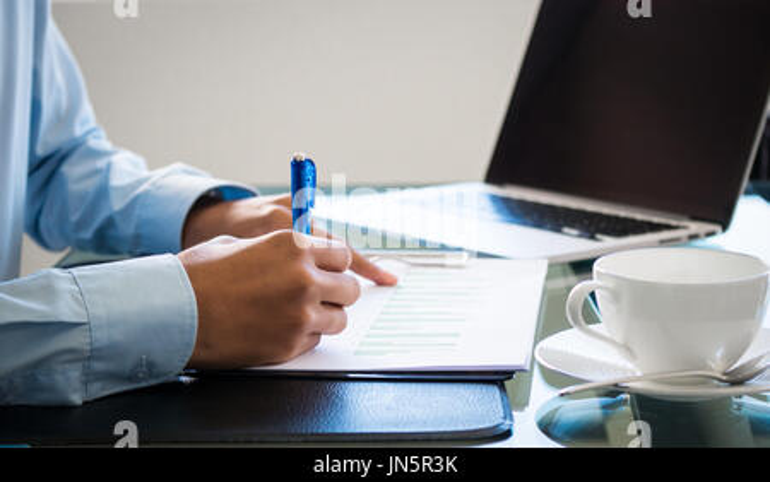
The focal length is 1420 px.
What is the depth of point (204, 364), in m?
0.890
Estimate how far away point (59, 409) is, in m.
0.844
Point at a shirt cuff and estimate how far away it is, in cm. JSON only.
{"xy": [136, 323], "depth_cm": 88.8}
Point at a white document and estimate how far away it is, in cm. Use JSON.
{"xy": [437, 320], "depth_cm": 96.7}
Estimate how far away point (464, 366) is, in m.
0.872
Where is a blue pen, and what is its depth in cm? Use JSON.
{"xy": [302, 192], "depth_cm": 92.5}
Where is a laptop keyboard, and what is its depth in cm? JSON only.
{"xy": [563, 219], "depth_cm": 125.2}
